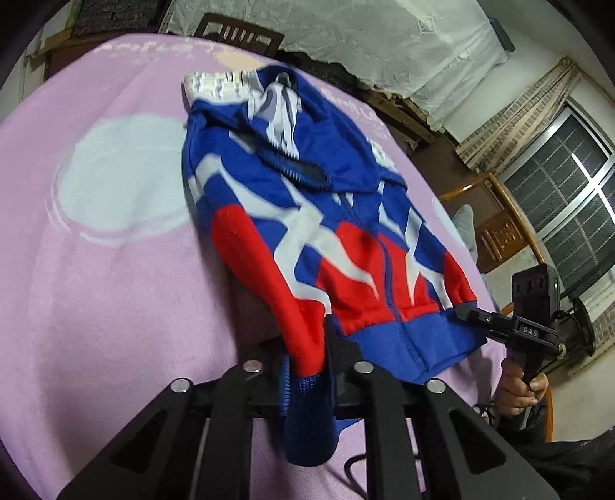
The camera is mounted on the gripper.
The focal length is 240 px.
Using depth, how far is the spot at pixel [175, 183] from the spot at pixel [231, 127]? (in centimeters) That's roughly 10.1 cm.
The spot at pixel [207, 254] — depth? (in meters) I'd say 0.140 m.
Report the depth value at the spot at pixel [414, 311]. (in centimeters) I'd estimate 19.1 cm.
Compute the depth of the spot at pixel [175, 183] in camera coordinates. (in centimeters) Around 15.2 cm.
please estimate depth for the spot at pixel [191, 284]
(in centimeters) Looks like 12.5 cm.
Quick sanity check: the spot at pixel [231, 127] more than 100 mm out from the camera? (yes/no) Yes
